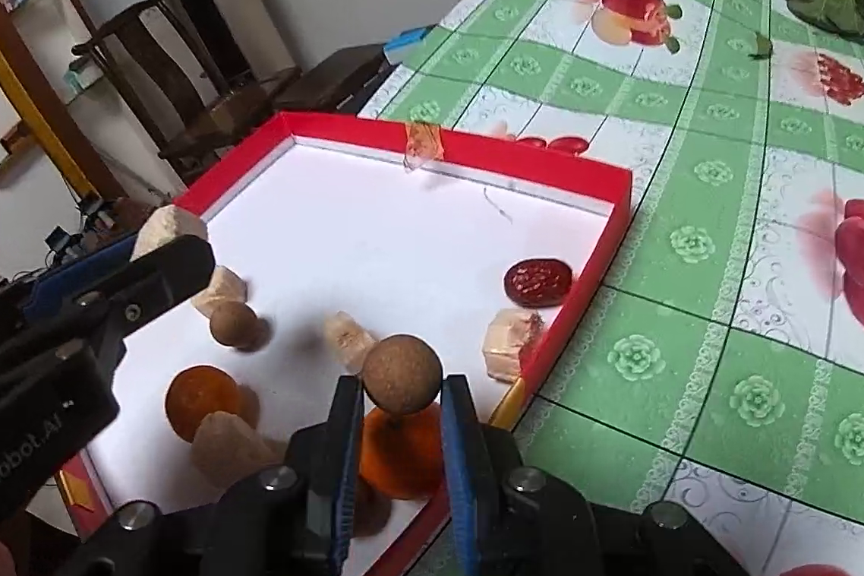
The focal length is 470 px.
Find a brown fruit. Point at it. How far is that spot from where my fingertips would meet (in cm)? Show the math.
Where the fingertips would meet: pixel (402, 403), depth ≈ 12.9 cm
Brown fruit: pixel (401, 371), depth ≈ 11.6 cm
Forward = object depth - fingertip depth = 11.6 - 12.9 = -1.3 cm
Right of the fingertips ≈ 0.0 cm
Down from the fingertips ≈ -1.2 cm
Distance = √(forward² + right² + down²) = √((-1.3)² + 0.0² + (-1.2)²) = 1.8 cm
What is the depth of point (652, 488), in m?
0.12
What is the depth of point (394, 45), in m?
0.41
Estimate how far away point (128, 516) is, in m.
0.06
